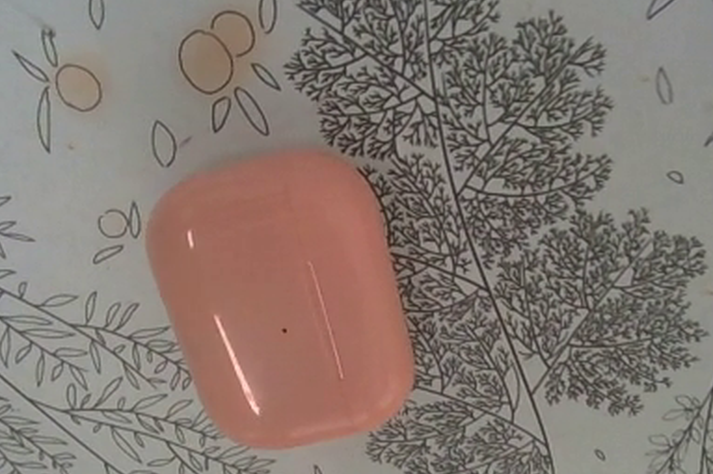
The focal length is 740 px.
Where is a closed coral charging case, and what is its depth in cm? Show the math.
Pixel: (283, 294)
Opposite edges: (248, 160), (312, 442)
Size in the image = √((312 - 248)² + (442 - 160)²) = 289 px
True size ≈ 5.8 cm
Distance from the camera = focal length · true size / size in the image = 740 · 5.8 / 289 = 14.9 cm
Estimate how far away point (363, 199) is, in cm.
13.8
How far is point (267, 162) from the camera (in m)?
0.14
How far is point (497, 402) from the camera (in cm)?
17.5
